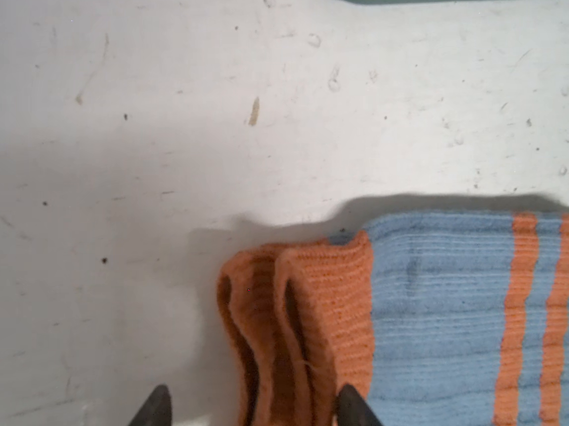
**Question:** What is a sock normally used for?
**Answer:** Covering and warming a foot

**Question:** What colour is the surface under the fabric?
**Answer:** Off-white

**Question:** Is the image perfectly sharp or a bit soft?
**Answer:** A bit soft

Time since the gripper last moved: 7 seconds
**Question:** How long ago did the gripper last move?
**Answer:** The gripper last moved 7 seconds ago.

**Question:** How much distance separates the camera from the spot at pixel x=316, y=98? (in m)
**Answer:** Depth: 0.110 m.

